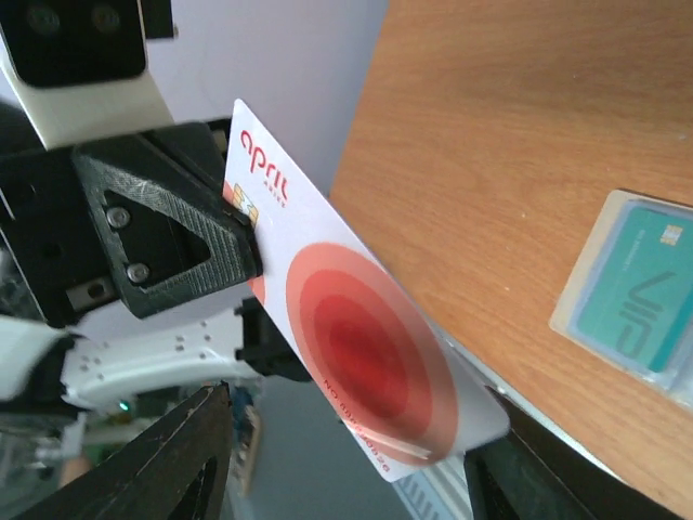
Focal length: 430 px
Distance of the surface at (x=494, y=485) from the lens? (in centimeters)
~8.1 cm

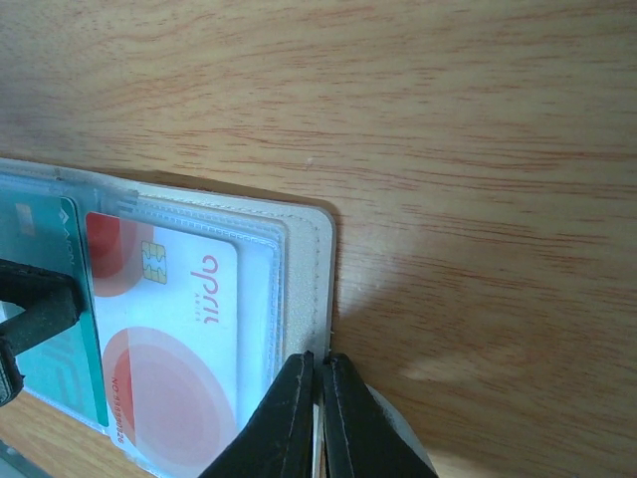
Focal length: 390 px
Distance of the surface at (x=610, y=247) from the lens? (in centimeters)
~6.3 cm

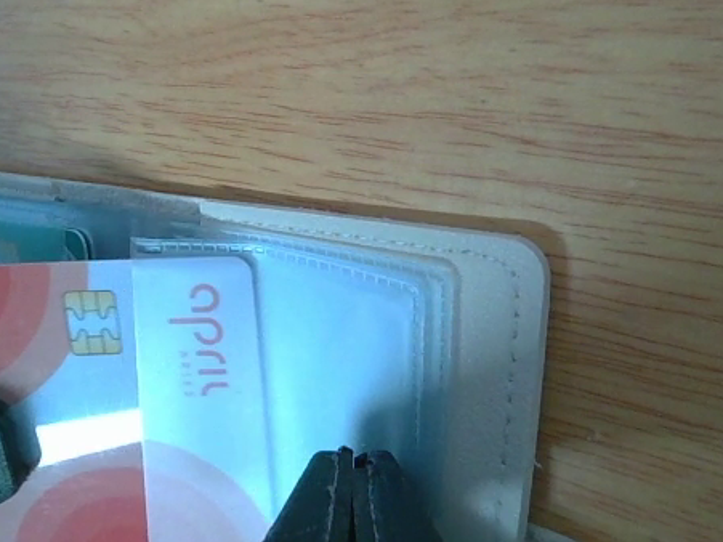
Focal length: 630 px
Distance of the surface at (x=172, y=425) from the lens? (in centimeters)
~10.2 cm

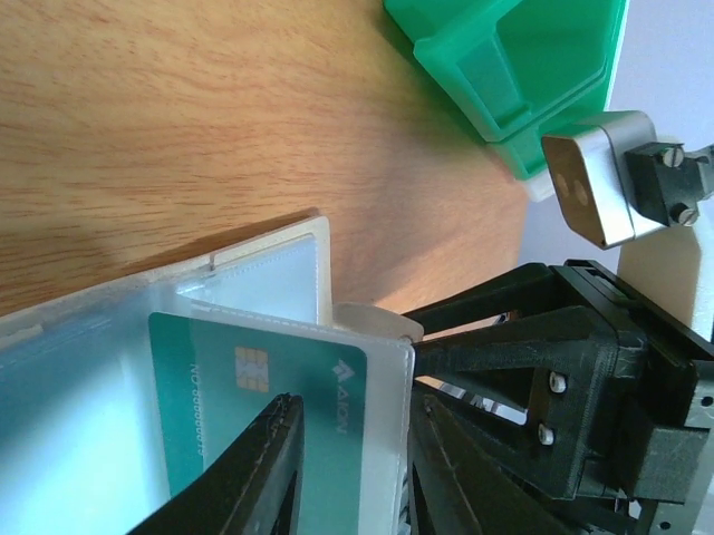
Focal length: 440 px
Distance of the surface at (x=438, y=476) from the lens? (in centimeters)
~6.5 cm

